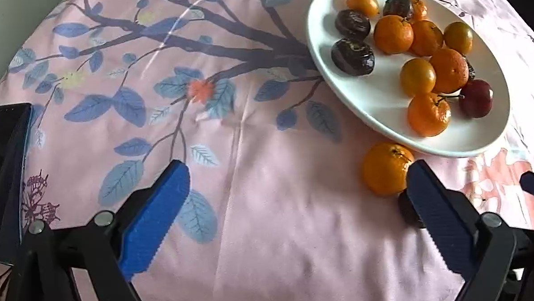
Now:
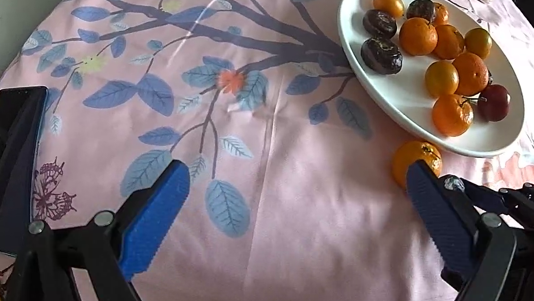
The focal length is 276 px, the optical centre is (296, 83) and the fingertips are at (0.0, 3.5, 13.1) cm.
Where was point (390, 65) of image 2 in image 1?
[360, 66]
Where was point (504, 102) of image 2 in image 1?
[486, 97]
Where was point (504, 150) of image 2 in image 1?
[488, 147]
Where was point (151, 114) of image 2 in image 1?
[126, 126]
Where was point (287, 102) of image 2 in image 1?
[255, 109]
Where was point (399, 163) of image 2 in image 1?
[369, 167]
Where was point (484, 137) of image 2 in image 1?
[467, 134]
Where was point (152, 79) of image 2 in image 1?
[127, 91]
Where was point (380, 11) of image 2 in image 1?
[352, 11]
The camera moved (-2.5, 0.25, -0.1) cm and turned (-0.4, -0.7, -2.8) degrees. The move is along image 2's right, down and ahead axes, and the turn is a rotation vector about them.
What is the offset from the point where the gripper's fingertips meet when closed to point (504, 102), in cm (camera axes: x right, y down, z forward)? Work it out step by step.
Same point in image 1: (486, 97)
Lens distortion: too large to triangulate
Depth by eye: about 23.3 cm
Right of the camera: about 22.3 cm
Down from the camera: about 2.0 cm
From the fingertips = (right, down, depth) - fingertips = (22.3, 2.0, 23.3) - (0.0, 3.5, 13.1) = (22.3, -1.5, 10.2) cm
Would closing now pinch that exact spot? no
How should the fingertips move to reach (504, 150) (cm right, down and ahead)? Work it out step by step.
Same point in image 1: (488, 147)
Lens distortion: too large to triangulate
Depth by eye: about 19.8 cm
Right of the camera: about 19.5 cm
Down from the camera: about 6.3 cm
From the fingertips = (right, down, depth) - fingertips = (19.5, 6.3, 19.8) - (0.0, 3.5, 13.1) = (19.5, 2.8, 6.7) cm
Would closing now pinch that exact spot? no
